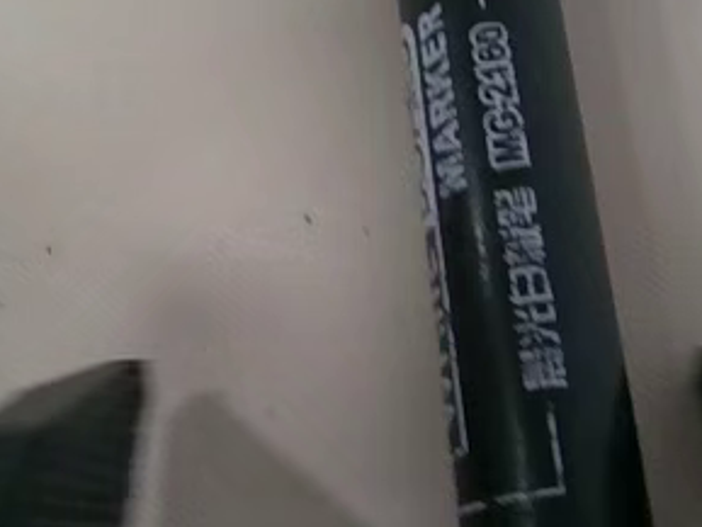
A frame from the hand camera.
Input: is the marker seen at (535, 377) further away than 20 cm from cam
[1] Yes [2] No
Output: [2]
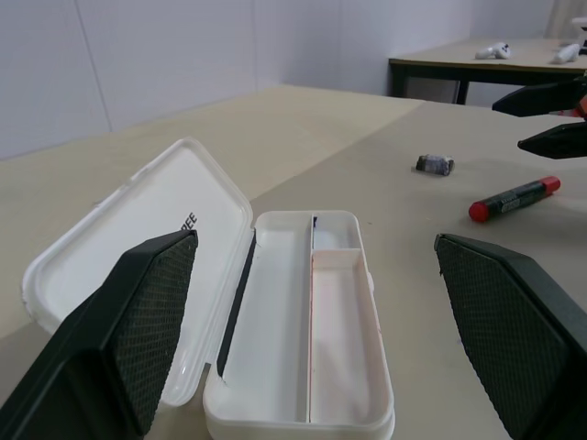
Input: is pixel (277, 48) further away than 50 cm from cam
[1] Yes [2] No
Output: [1]
